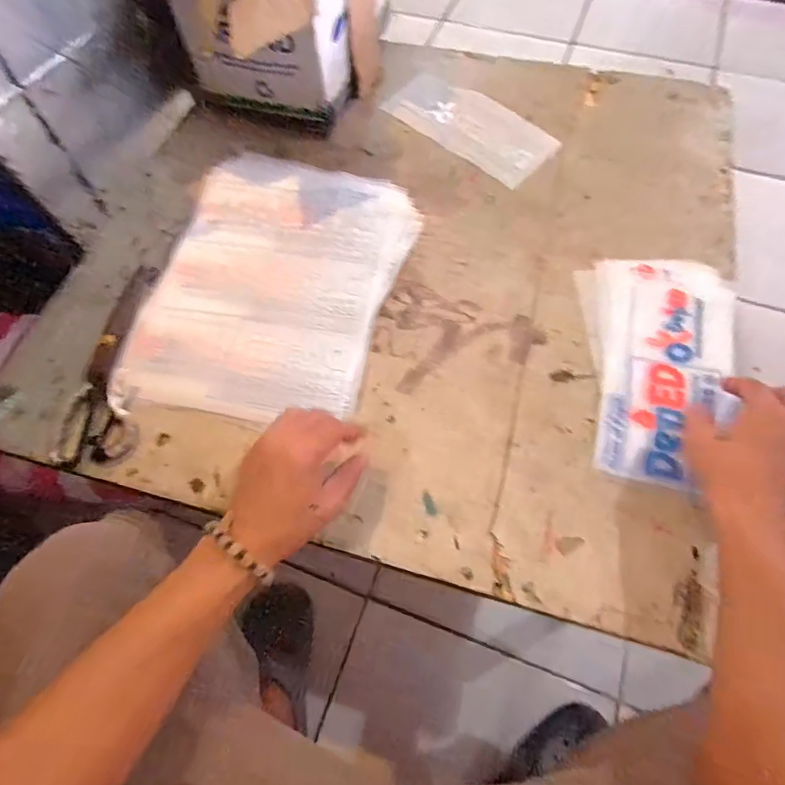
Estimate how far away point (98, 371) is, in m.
0.501
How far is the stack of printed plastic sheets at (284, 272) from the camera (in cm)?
55.7
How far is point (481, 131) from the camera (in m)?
0.669
